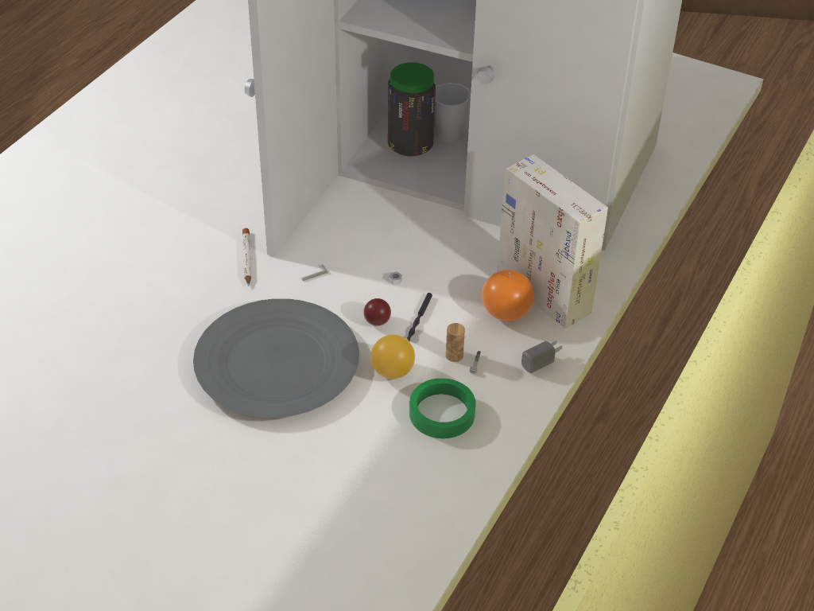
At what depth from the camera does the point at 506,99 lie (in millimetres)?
2073

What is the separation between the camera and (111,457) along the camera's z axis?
187.4 cm

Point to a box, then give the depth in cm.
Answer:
(552, 238), 199.7 cm

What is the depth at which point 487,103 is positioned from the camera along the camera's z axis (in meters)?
2.093

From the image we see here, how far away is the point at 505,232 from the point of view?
2.092 metres

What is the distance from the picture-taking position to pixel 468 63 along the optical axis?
2470 mm

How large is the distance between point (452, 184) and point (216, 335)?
1.735 feet

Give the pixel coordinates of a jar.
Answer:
(411, 109)

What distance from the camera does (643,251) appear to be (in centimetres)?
221.1

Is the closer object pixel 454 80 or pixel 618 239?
pixel 618 239

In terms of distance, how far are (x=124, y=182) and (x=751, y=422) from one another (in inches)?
48.01

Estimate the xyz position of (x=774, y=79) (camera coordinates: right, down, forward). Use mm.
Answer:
(1175, -723, 4250)

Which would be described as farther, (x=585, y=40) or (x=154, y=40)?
(x=154, y=40)

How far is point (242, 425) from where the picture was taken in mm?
1922

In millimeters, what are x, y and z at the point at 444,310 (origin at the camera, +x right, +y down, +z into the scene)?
(60, 8, 2101)

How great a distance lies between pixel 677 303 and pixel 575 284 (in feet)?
5.062

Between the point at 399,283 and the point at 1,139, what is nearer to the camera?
the point at 399,283

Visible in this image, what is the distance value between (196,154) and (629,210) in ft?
2.536

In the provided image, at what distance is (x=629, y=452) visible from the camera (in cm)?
312.0
